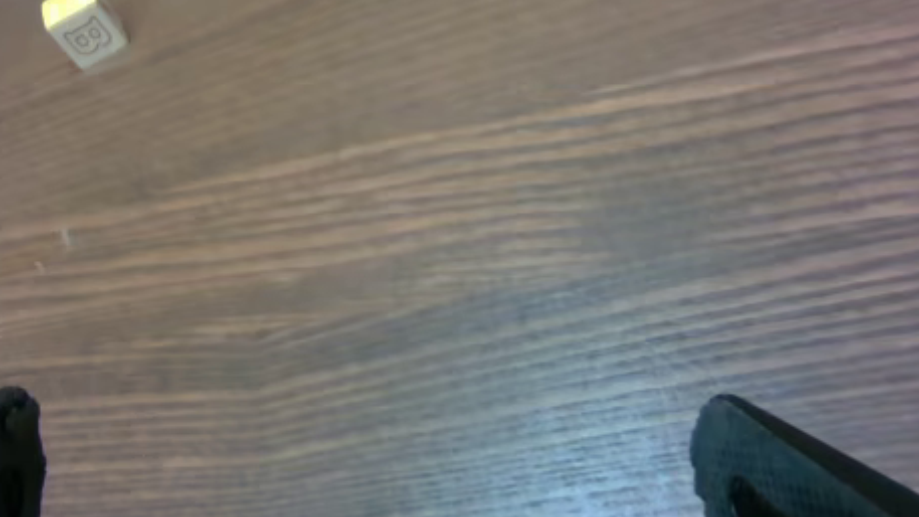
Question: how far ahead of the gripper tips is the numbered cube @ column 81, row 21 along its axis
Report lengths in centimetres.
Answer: 26.5 centimetres

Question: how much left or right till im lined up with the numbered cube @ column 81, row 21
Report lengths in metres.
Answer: left by 0.156 metres

